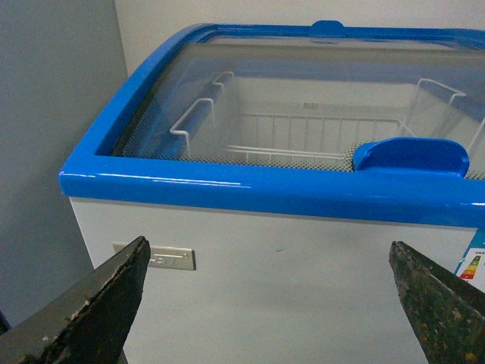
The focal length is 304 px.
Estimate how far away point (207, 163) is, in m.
0.232
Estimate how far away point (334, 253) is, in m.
0.241
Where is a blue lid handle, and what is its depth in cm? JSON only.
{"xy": [409, 155], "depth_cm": 22.5}
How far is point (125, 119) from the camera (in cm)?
28.7
